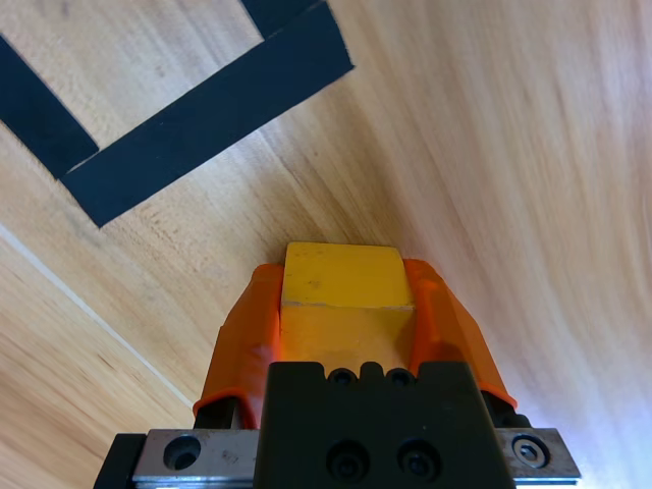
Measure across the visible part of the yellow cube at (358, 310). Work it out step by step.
Actual size ~ 4.0 cm
Edges: (281, 306), (414, 313)
Apparent size = sqrt((414 - 281)**2 + (313 - 306)**2) = 133 px
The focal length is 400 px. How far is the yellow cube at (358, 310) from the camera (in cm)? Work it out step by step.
Distance = focal length * actual size / apparent size = 400 * 4.0 / 133 = 12.0 cm
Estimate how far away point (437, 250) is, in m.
0.149
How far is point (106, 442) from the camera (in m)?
0.190
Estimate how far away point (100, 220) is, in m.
0.138
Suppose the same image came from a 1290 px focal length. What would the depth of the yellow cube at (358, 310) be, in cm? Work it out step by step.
Distance = focal length * actual size / apparent size = 1290 * 4.0 / 133 = 38.8 cm
